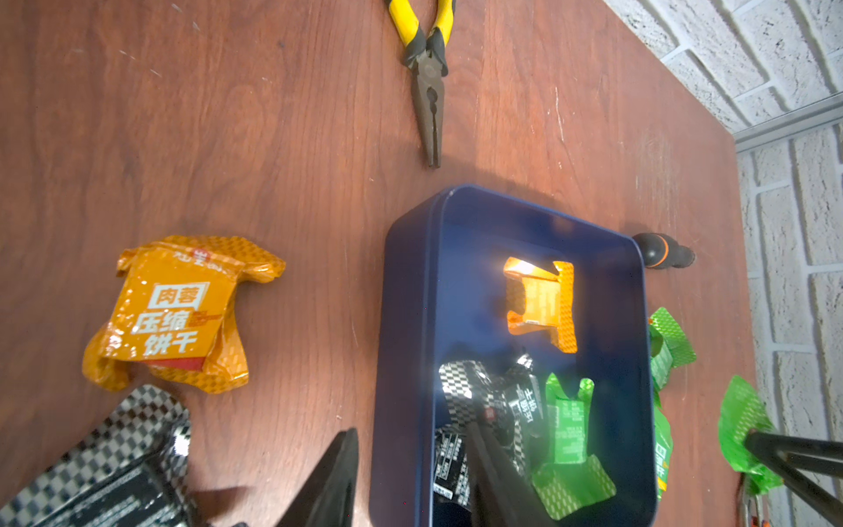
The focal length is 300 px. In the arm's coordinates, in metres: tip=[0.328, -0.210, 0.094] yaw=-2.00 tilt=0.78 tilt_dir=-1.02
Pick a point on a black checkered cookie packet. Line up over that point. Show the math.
Black checkered cookie packet: pixel (150, 420)
Where the gripper would land: (346, 387)
Gap right in the image ≈ -0.082 m
Gap up in the image ≈ -0.001 m
Image right, in the arm's axes = (cos(yaw), sin(yaw)) = (cos(-2.00), sin(-2.00)) = (-0.416, -0.909)
Image up, in the arm's axes = (-sin(yaw), cos(yaw)) = (0.909, -0.416)
Move = gap right × image right + gap up × image up = -0.082 × (-0.416, -0.909) + (-0.001) × (0.909, -0.416) = (0.033, 0.075) m
Target = tip + move = (0.328, -0.210) + (0.033, 0.075) = (0.361, -0.135) m
Length of the move = √(0.033² + 0.075²) = 0.082 m
Lined up already (within 0.02 m)? 0.082 ≥ 0.02, so no
